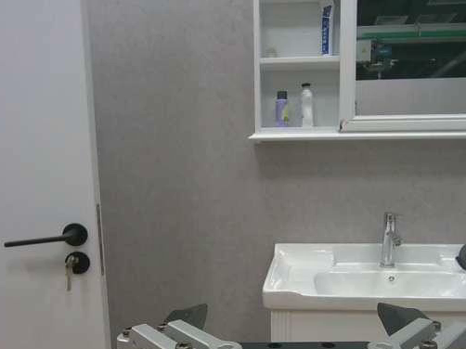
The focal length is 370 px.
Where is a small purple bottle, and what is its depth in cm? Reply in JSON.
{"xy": [282, 109], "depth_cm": 115.9}
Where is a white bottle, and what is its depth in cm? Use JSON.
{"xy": [306, 94], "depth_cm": 116.1}
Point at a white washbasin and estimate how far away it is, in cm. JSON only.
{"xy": [313, 277], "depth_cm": 111.0}
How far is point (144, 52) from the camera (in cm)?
123.9
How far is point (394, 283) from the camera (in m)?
1.16
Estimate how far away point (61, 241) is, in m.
0.78
